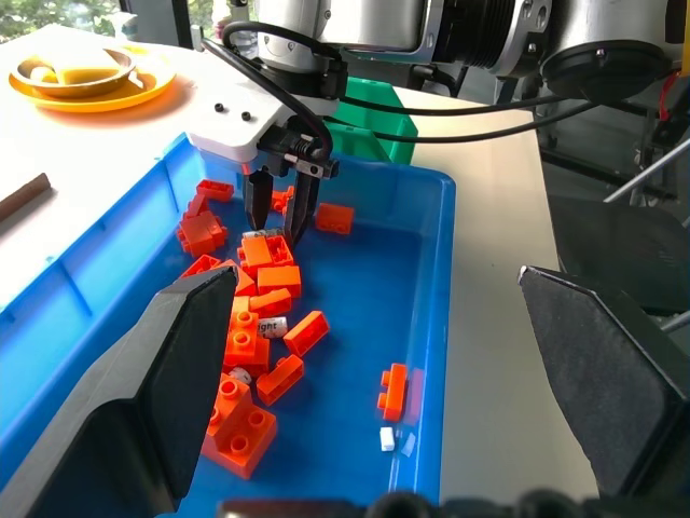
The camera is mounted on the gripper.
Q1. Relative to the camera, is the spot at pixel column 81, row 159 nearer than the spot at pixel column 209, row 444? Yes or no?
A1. no

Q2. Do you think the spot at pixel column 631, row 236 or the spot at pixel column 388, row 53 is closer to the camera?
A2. spot at pixel column 388, row 53

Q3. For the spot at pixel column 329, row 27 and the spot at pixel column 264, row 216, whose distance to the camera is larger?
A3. spot at pixel column 264, row 216

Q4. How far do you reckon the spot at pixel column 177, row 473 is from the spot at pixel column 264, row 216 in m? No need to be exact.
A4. 0.27

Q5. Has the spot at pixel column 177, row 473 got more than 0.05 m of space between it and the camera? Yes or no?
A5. yes

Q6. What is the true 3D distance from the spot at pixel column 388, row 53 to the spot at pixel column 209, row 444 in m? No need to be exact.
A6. 0.23

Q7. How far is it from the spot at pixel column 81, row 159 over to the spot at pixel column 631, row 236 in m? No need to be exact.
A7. 1.10

